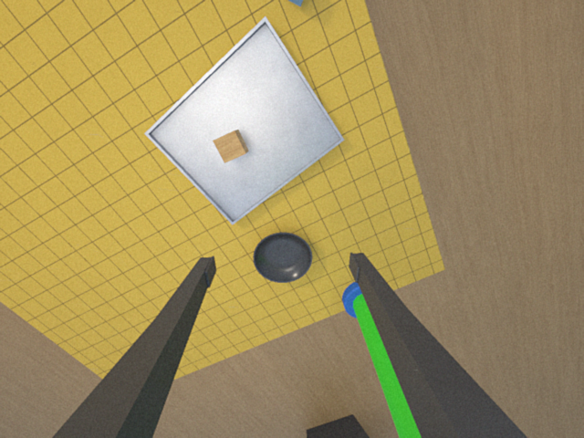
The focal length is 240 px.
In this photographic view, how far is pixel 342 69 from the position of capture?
338 millimetres

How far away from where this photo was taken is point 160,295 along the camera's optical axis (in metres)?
0.481

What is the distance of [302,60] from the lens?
33.2 centimetres

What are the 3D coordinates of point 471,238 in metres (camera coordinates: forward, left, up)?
(1.247, -0.937, -0.102)

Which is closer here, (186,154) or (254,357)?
(186,154)

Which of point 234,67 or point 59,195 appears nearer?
point 234,67

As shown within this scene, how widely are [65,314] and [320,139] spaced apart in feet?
2.015

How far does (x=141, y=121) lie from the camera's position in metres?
0.355

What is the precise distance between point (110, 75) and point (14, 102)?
0.148m

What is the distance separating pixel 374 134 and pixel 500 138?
1061 millimetres

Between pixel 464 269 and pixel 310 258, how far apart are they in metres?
1.299

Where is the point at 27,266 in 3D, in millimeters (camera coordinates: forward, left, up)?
(444, 491, -89)

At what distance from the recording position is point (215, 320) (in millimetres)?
513

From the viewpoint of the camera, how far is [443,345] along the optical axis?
1559mm

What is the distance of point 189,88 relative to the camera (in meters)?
0.340

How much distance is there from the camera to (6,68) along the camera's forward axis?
323 millimetres

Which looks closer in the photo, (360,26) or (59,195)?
(360,26)
